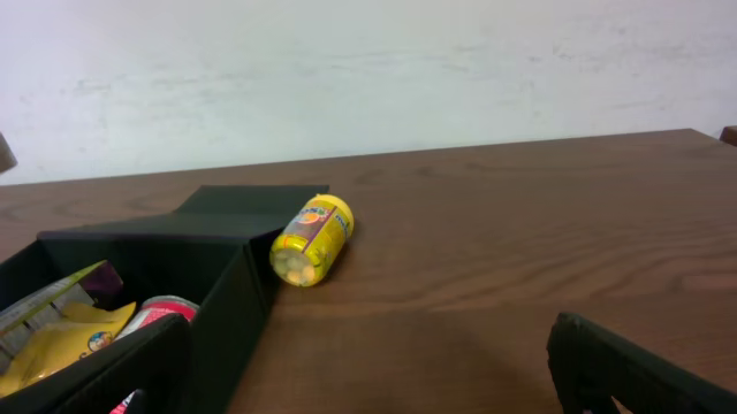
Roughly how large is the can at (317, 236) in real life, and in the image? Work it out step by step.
True size: about 9.9 cm
Edge pixels: (282, 278), (345, 203)
Apparent size = sqrt((345 - 282)^2 + (278 - 203)^2) = 98 px
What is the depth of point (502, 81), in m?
0.580
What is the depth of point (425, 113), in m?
0.605
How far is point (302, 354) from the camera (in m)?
0.294
